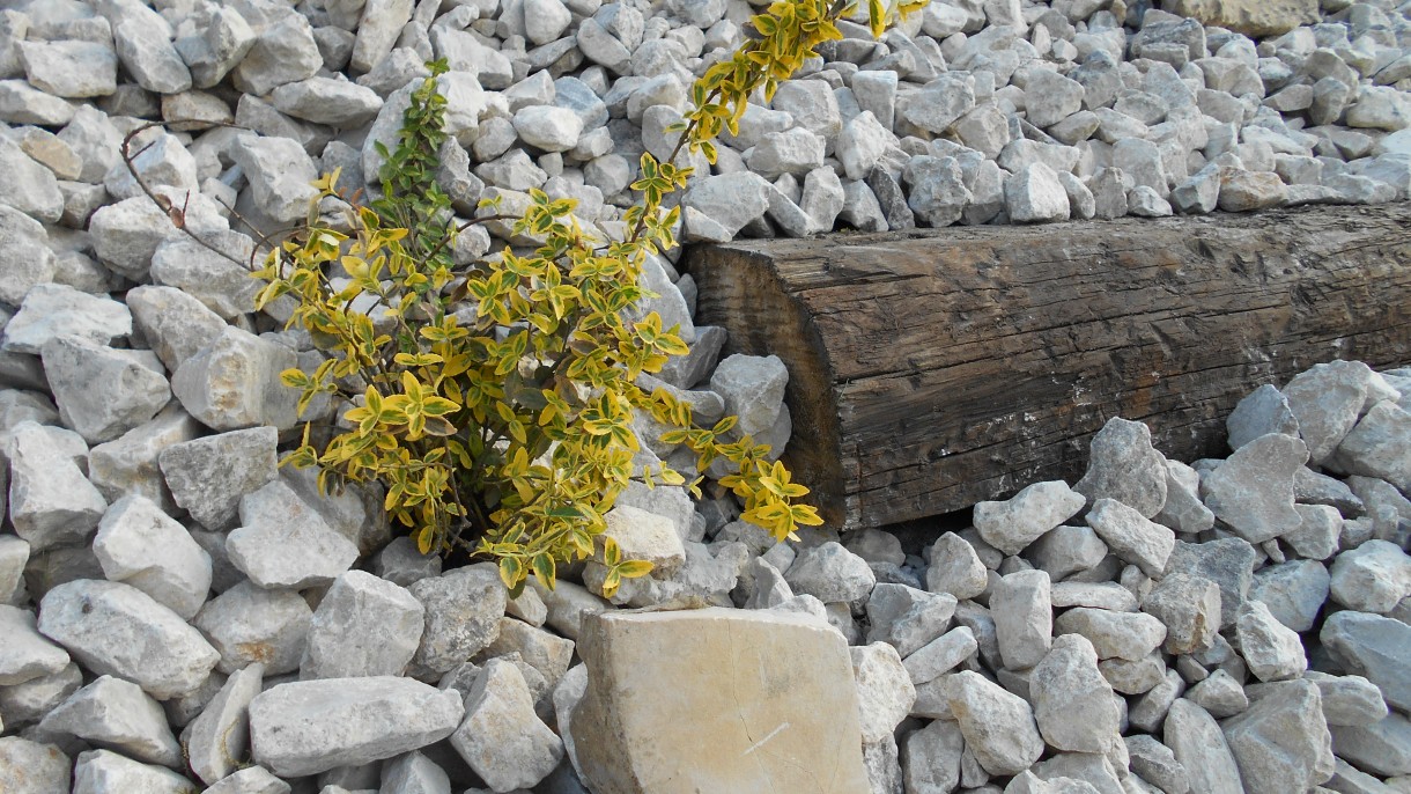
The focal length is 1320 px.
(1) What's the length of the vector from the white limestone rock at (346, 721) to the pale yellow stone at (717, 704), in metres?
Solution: 0.238 metres
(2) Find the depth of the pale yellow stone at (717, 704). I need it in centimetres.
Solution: 85.2 centimetres
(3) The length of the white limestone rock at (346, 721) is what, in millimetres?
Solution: 139 millimetres
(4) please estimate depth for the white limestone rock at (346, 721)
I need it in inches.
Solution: 33.1 inches
